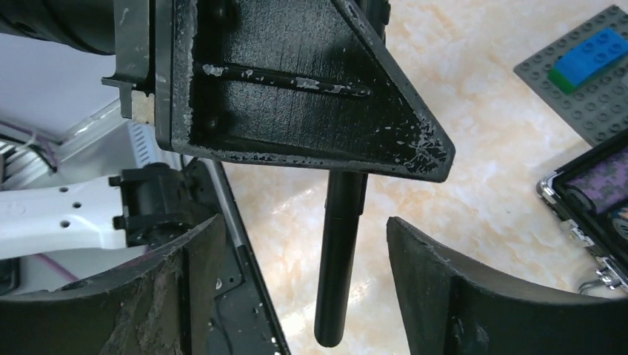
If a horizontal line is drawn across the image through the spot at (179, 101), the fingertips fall below it.
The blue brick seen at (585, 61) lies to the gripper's right.
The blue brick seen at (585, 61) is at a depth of 0.33m.
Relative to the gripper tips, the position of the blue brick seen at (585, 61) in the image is higher.
